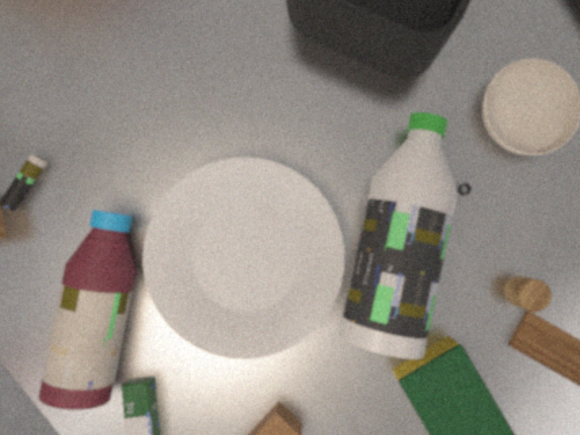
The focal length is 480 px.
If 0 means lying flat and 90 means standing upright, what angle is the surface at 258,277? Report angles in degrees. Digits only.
0
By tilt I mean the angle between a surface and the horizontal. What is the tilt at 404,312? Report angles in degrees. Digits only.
11
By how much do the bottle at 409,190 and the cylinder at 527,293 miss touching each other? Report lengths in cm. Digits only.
6.5
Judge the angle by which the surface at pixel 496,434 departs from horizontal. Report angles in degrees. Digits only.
0
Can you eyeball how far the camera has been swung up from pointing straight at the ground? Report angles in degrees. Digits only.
4
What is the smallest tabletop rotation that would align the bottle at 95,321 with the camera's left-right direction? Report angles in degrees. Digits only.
80
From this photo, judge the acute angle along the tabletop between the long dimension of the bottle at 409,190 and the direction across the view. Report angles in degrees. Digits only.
77
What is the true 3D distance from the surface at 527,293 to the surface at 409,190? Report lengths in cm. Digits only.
13.1
